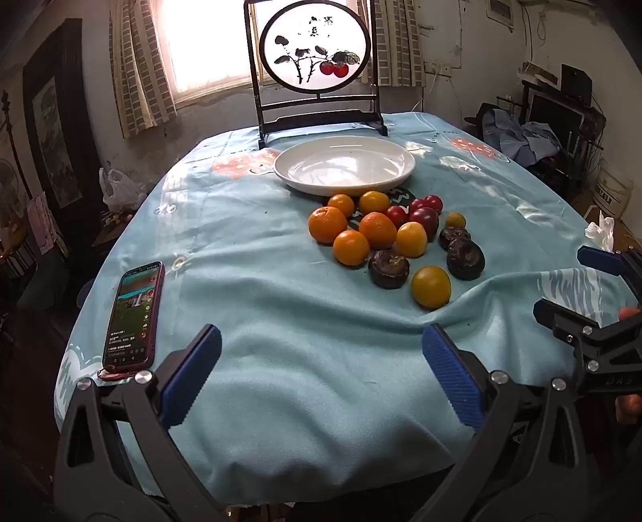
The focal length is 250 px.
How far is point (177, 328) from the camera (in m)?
0.22
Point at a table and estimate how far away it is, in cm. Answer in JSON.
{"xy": [281, 402], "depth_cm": 15.4}
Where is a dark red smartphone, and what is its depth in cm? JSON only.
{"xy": [135, 317], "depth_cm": 22.1}
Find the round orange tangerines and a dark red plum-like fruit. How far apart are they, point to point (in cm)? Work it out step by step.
Round orange tangerines: pixel (327, 224), depth ≈ 28.0 cm
Dark red plum-like fruit: pixel (423, 219), depth ≈ 27.7 cm
Gap in the image plane ≈ 11.7 cm
Depth gap = 28.0 - 27.7 = 0.3 cm
Distance = √(gap in the image plane² + depth gap²) = √(11.7² + 0.3²) = 11.7 cm
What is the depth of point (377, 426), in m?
0.13
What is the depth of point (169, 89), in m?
0.86
